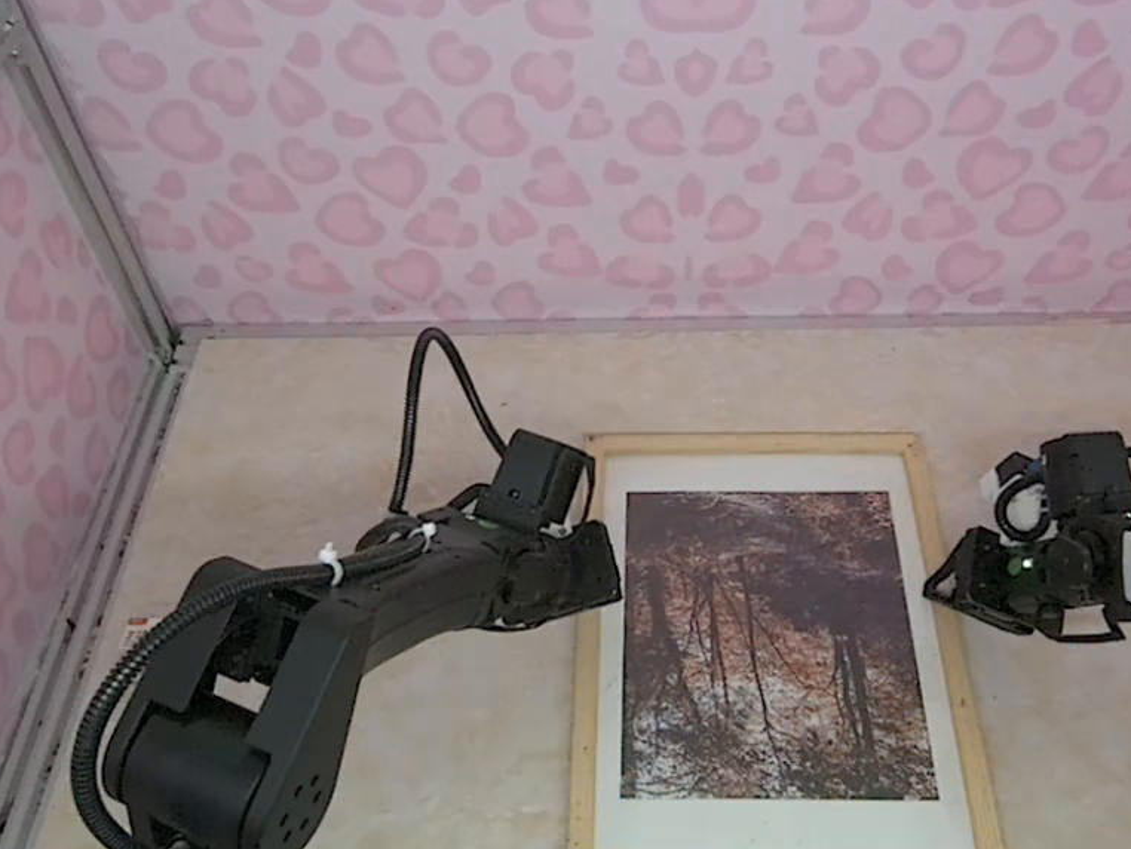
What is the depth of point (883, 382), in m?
1.185
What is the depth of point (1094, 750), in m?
0.924
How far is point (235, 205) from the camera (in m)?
1.141
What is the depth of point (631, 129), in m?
1.079
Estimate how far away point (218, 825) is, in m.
0.501
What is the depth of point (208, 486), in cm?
111.1
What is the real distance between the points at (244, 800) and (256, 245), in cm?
79.7
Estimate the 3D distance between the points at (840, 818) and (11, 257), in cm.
86.8
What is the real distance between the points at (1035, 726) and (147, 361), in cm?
99.8
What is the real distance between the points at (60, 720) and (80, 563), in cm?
18.5
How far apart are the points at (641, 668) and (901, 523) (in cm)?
28.8
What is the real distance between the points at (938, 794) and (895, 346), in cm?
50.1
